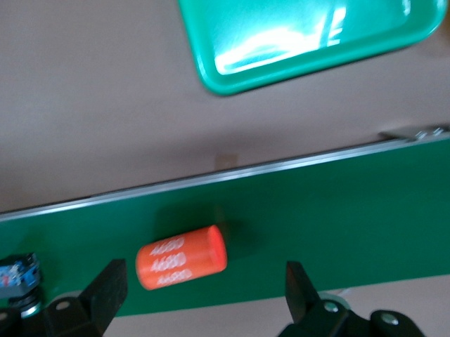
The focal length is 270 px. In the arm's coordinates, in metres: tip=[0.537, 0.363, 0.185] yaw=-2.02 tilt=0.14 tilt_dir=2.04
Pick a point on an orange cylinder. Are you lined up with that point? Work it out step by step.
Orange cylinder: pixel (182, 257)
Going straight down, the gripper lands at: (225, 201)
Error right in the picture ≈ -0.037 m
Error up in the picture ≈ -0.041 m
Picture right, in the arm's axes = (cos(yaw), sin(yaw)) = (cos(-2.02), sin(-2.02)) = (-0.434, -0.901)
Picture up, in the arm's axes = (-sin(yaw), cos(yaw)) = (0.901, -0.434)
Move = error right × picture right + error up × picture up = -0.037 × (-0.434, -0.901) + (-0.041) × (0.901, -0.434) = (-0.021, 0.051) m
New position = tip + move = (0.537, 0.363) + (-0.021, 0.051) = (0.516, 0.414) m
Length of the move = √((-0.021)² + 0.051²) = 0.055 m
Lined up (within 0.02 m)? 0.055 ≥ 0.02, so no
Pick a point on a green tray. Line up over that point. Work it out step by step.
Green tray: pixel (232, 84)
Going straight down, the gripper lands at: (225, 201)
Error right in the picture ≈ 0.006 m
Error up in the picture ≈ 0.118 m
Picture right, in the arm's axes = (cos(yaw), sin(yaw)) = (cos(-2.02), sin(-2.02)) = (-0.434, -0.901)
Picture up, in the arm's axes = (-sin(yaw), cos(yaw)) = (0.901, -0.434)
Move = error right × picture right + error up × picture up = 0.006 × (-0.434, -0.901) + 0.118 × (0.901, -0.434) = (0.104, -0.057) m
New position = tip + move = (0.537, 0.363) + (0.104, -0.057) = (0.641, 0.306) m
Length of the move = √(0.104² + (-0.057)²) = 0.119 m
Lined up before the move (within 0.02 m)? 0.119 ≥ 0.02, so no
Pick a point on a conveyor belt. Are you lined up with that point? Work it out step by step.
Conveyor belt: pixel (351, 204)
Going straight down, the gripper lands at: (225, 201)
Error right in the picture ≈ 0.126 m
Error up in the picture ≈ -0.001 m
Picture right, in the arm's axes = (cos(yaw), sin(yaw)) = (cos(-2.02), sin(-2.02)) = (-0.434, -0.901)
Picture up, in the arm's axes = (-sin(yaw), cos(yaw)) = (0.901, -0.434)
Move = error right × picture right + error up × picture up = 0.126 × (-0.434, -0.901) + (-0.001) × (0.901, -0.434) = (-0.056, -0.113) m
New position = tip + move = (0.537, 0.363) + (-0.056, -0.113) = (0.481, 0.250) m
Length of the move = √((-0.056)² + (-0.113)²) = 0.126 m
Lined up (within 0.02 m)? 0.126 ≥ 0.02, so no
